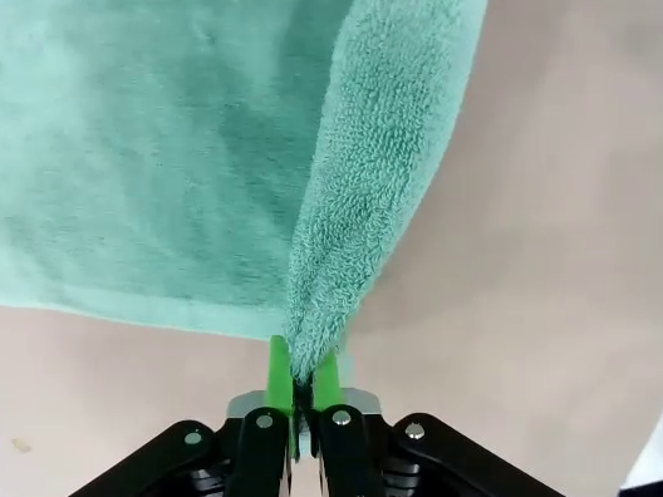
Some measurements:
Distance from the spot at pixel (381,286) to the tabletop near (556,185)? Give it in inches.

4

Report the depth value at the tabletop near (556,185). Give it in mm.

201

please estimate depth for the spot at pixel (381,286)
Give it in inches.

9

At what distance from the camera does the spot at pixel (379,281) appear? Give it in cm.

22

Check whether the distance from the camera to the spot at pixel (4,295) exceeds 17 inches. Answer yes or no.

No

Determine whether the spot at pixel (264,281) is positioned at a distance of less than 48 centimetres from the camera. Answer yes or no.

Yes

